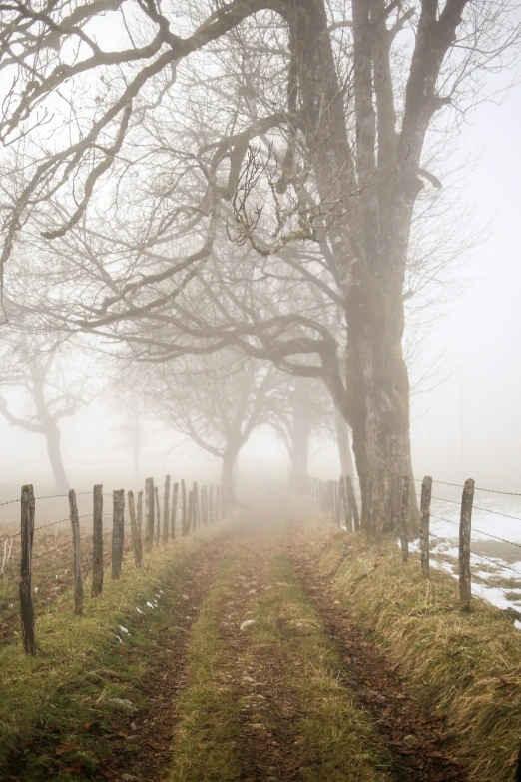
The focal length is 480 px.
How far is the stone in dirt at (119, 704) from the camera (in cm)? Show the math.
Edges: (107, 699), (135, 707)
Real size ≈ 29.8 cm
Apparent size = sqrt((135 - 107)^2 + (707 - 699)^2) = 29 px
Distance = focal length * real size / apparent size = 480 * 29.8 / 29 = 493.2 cm
